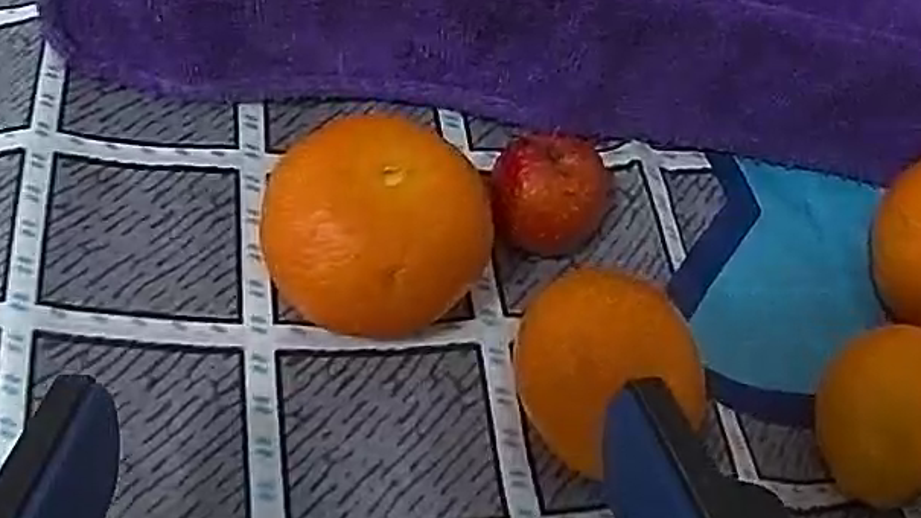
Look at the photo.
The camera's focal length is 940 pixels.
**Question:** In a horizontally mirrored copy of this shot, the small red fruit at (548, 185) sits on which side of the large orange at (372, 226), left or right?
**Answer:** Left

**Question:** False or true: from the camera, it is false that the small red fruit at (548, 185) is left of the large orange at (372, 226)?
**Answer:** True

